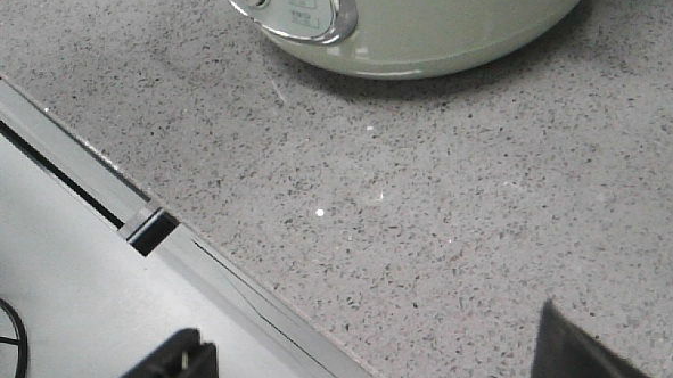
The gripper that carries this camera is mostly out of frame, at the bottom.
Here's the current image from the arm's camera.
jaw tip to the large round cream-white cooker pot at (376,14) distance - 21.7 centimetres
